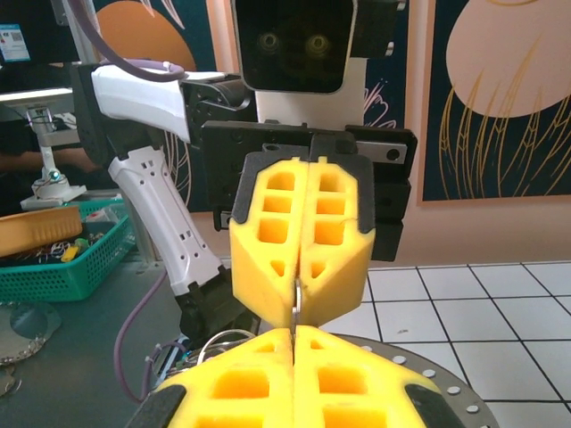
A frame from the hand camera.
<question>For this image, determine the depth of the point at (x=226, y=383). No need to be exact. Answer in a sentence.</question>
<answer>Looking through the camera, the point at (x=226, y=383) is about 7 cm away.</answer>
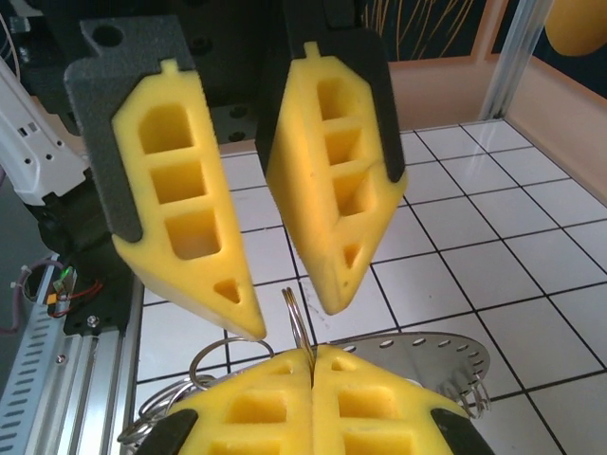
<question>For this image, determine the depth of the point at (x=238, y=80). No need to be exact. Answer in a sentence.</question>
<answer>Looking through the camera, the point at (x=238, y=80) is about 12 cm away.</answer>
